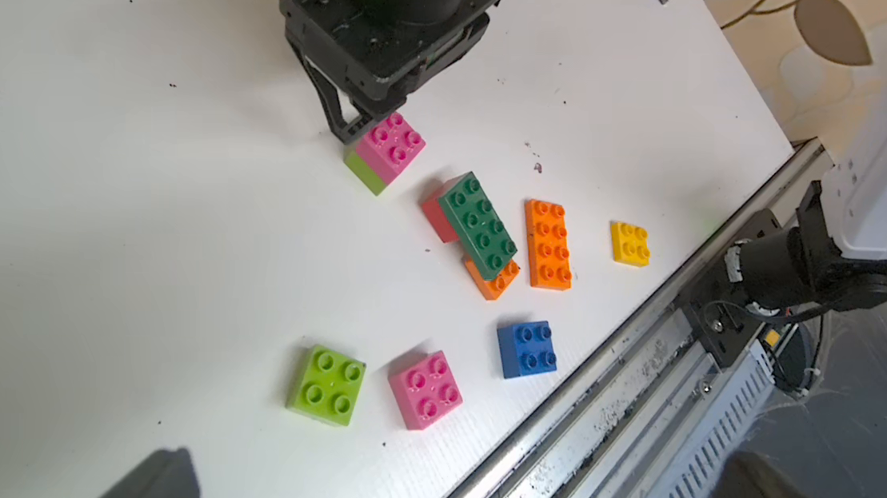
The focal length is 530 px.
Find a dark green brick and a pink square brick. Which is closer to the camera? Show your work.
Dark green brick: at (487, 245), depth ≈ 36.2 cm
Pink square brick: at (429, 398), depth ≈ 31.1 cm
Depths: 31.1 < 36.2
Closer: pink square brick
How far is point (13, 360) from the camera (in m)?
0.240
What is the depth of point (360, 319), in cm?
32.4
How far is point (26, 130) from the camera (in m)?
0.274
